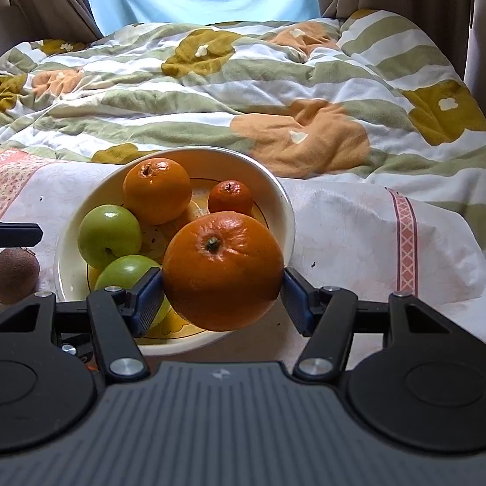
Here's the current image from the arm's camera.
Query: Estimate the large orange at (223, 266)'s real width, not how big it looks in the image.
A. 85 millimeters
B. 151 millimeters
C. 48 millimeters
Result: C
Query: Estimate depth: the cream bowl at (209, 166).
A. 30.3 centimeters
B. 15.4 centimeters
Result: A
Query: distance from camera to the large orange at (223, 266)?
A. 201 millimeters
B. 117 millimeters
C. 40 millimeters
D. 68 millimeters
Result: B
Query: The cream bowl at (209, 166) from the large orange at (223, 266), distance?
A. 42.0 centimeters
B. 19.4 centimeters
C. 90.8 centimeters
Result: B
